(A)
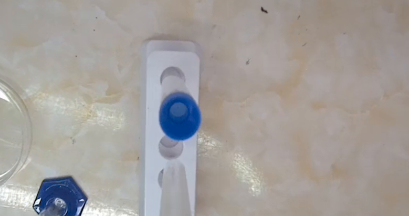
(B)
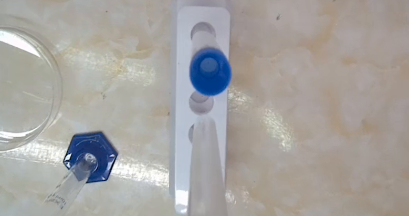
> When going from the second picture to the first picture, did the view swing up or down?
Up
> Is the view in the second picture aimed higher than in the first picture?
No
